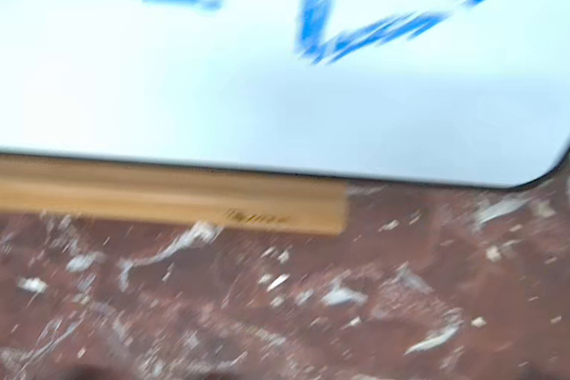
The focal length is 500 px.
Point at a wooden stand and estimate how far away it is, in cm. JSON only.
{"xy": [13, 182], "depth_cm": 24.9}
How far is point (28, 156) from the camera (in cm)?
26.2
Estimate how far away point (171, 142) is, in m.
0.25
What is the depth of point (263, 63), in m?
0.21
